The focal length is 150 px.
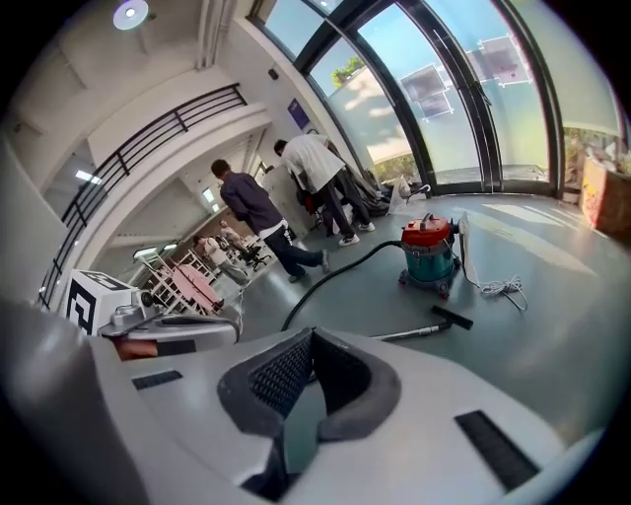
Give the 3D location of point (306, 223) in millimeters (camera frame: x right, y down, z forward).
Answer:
(-193, -725, 3217)

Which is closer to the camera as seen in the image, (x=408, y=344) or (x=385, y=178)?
(x=408, y=344)

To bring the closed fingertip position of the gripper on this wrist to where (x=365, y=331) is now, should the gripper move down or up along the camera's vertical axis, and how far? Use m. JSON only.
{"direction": "down", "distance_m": 0.438}

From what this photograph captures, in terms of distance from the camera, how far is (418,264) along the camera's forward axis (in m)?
0.771

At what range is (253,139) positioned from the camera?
2.851m

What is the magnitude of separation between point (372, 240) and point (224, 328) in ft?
5.707

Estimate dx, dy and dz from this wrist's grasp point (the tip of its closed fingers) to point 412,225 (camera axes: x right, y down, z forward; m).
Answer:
(0.590, -0.239, 0.685)

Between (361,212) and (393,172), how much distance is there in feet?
2.935

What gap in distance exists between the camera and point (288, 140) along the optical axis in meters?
2.316

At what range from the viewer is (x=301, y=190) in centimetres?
248.8

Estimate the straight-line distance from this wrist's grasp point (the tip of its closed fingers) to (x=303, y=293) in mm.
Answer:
1512

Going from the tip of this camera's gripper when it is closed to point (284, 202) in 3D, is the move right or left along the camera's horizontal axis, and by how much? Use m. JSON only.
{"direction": "left", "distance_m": 0.687}

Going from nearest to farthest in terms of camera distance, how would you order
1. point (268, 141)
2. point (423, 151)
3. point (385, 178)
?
point (423, 151), point (385, 178), point (268, 141)

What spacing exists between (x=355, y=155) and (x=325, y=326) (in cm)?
240.7

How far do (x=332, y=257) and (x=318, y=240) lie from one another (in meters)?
0.755

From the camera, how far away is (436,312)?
67.8 centimetres

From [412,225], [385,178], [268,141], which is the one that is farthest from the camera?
[268,141]

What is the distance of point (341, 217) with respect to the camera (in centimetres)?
170.0

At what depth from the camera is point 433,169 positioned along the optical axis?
4.598 feet

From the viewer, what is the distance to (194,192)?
2.892 meters

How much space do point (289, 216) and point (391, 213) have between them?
7.857 ft

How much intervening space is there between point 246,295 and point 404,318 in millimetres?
2301

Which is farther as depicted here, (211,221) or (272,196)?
(211,221)

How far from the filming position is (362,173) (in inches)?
86.00

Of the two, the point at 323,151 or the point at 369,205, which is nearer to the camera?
the point at 323,151

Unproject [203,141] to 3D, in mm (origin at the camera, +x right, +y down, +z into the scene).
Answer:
(-1772, -1833, 1698)

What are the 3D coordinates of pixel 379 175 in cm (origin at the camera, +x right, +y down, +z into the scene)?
(101.5, -129.1, 209.2)
